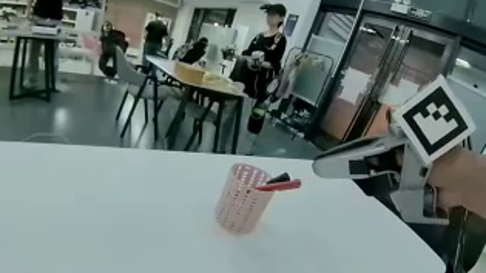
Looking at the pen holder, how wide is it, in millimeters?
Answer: About 79 millimetres.
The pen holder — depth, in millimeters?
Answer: 381 millimetres.
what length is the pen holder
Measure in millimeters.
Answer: About 129 millimetres.
